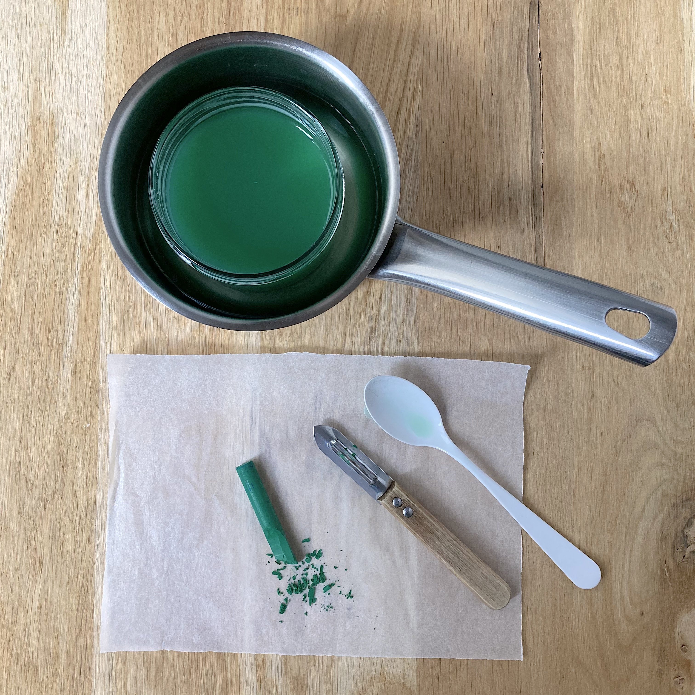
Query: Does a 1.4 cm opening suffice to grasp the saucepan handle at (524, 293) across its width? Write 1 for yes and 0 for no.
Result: 0
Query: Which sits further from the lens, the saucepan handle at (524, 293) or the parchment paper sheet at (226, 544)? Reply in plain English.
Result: Checking the parchment paper sheet at (226, 544) against the saucepan handle at (524, 293), the farther from the camera turns out to be the parchment paper sheet.
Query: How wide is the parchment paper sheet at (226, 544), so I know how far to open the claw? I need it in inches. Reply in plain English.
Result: Width-wise, the parchment paper sheet at (226, 544) comes in at 10.2 in.
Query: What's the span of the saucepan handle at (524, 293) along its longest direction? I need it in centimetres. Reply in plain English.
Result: The estimate for the length of the saucepan handle at (524, 293) is 14.6 cm.
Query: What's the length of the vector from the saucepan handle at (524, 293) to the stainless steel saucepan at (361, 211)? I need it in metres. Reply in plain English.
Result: The saucepan handle at (524, 293) and the stainless steel saucepan at (361, 211) sit about 0.108 m from each other.
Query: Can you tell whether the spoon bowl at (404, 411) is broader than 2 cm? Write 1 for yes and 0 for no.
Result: 1
